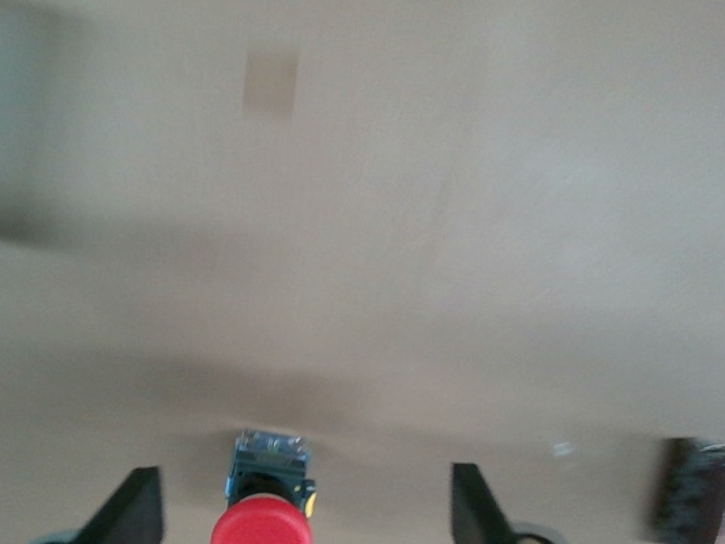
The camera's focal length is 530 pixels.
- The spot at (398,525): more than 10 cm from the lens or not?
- Yes.
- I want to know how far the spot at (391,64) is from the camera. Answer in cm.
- 25.4 cm.
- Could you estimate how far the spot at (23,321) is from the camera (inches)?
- 9.6 in.
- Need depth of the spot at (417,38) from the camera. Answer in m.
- 0.254 m.
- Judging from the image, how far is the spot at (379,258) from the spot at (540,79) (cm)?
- 11.9 cm.
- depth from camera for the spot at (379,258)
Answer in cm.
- 26.5 cm.
